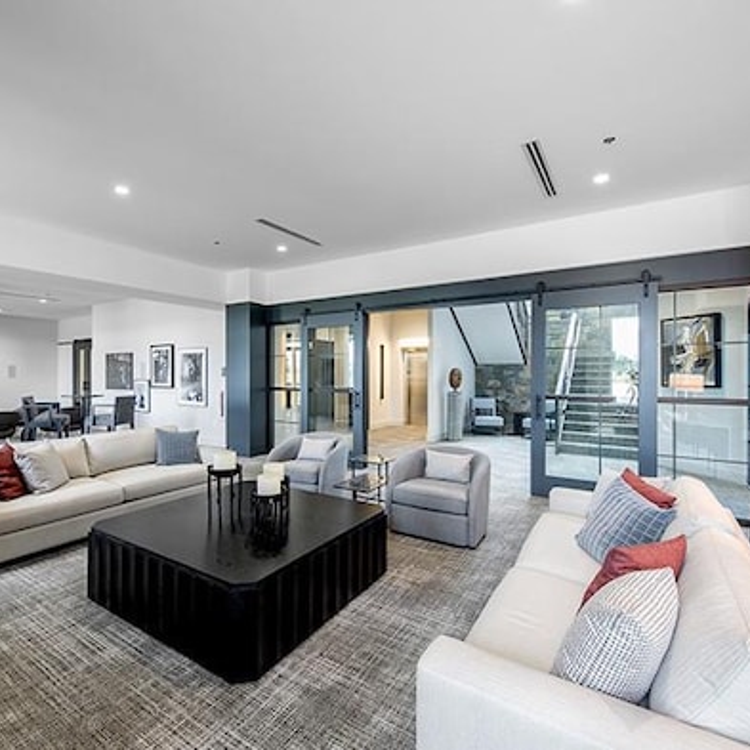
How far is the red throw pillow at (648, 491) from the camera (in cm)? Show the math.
Edges: (621, 473), (673, 506)
Actual span ≈ 33.5 cm
Apparent span = √((673 - 621)² + (506 - 473)²) = 62 px
Focal length ≈ 460 px
Depth = focal length · actual span / apparent span = 460 · 33.5 / 62 = 248.5 cm
